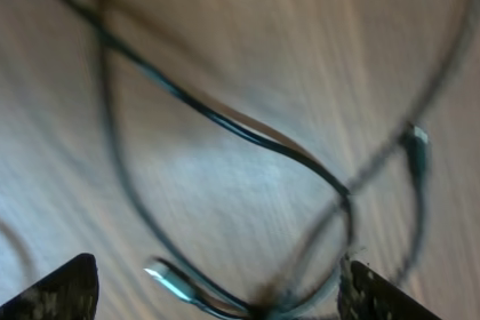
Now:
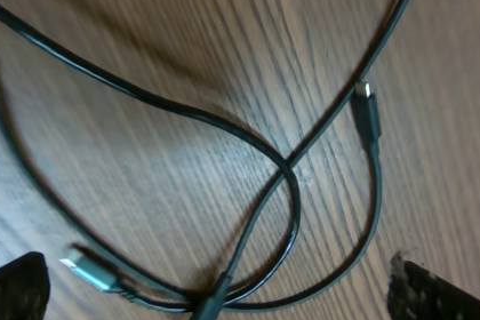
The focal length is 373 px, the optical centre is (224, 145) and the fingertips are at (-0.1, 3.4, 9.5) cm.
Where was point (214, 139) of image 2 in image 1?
[286, 169]
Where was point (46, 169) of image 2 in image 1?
[143, 190]
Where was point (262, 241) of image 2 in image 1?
[319, 262]
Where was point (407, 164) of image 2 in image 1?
[449, 200]
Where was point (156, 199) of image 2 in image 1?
[232, 220]
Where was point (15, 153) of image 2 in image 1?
[119, 175]
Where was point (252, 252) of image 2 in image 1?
[309, 271]
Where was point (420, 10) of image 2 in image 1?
[464, 69]
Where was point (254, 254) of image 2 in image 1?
[311, 273]
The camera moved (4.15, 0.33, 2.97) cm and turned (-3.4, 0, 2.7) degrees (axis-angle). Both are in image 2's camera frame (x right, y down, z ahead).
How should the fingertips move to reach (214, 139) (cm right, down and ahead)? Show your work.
Match in image 1: (286, 169)
Lens distortion: small
Without the rotation = (286, 169) rotated by (3.4, 0, -2.7) degrees = (286, 144)
Parallax in x = 286 - 214 = 72 px
Pixels from centre = 286 - 224 = 62 px
Depth = (focal length × move right - pixels from centre × move ahead) / parallax = (373 × 4.15 - 62 × 2.97) / 72 = (1547.95 - 184.14) / 72 = 1363.81 / 72 = 18.9 cm
Right of the camera = (x - centre x) × depth / focal length = (214 - 224) × 18.9 / 373 = -0.5 cm
Down from the camera = (y - centre y) × depth / focal length = (139 - 145) × 18.9 / 373 = -0.3 cm
From the fingertips = (right, down, depth) - fingertips = (-0.5, -0.3, 18.9) - (-0.1, 3.4, 9.5) = (-0.4, -3.7, 9.4) cm
If I closed now, would that point be between the fingertips? no
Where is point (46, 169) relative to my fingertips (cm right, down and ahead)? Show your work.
Match in image 1: (143, 190)
Lens distortion: small
Without the rotation = (143, 190) rotated by (3.4, 0, -2.7) degrees = (145, 171)
Parallax in x = 145 - 46 = 99 px
Pixels from centre = 145 - 224 = -79 px
Depth = (focal length × move right - pixels from centre × move ahead) / parallax = (373 × 4.15 - (-79) × 2.97) / 99 = (1547.95 - (-234.63)) / 99 = 1782.58 / 99 = 18.0 cm
Right of the camera = (x - centre x) × depth / focal length = (46 - 224) × 18.0 / 373 = -8.6 cm
Down from the camera = (y - centre y) × depth / focal length = (169 - 145) × 18.0 / 373 = 1.2 cm
From the fingertips = (right, down, depth) - fingertips = (-8.6, 1.2, 18.0) - (-0.1, 3.4, 9.5) = (-8.5, -2.2, 8.5) cm
If I closed now, would that point be between the fingertips? no
